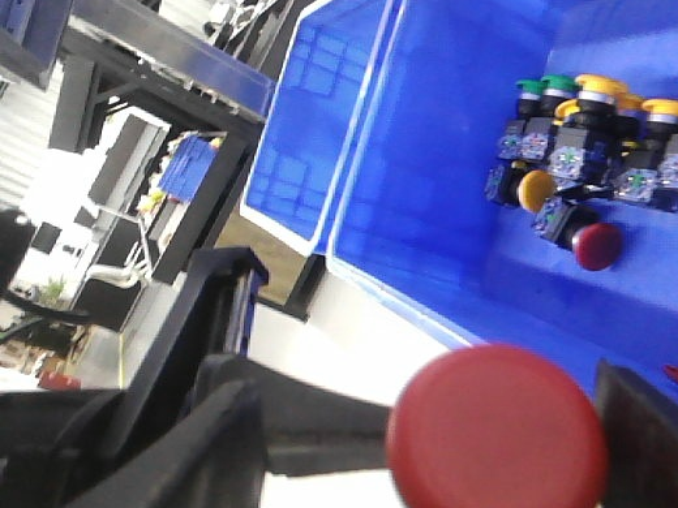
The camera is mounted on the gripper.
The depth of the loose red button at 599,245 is 0.480 meters.
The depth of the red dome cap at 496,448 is 0.108 meters.
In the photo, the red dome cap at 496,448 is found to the right of the gripper.
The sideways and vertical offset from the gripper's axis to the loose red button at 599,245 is 0.133 meters right and 0.097 meters down.
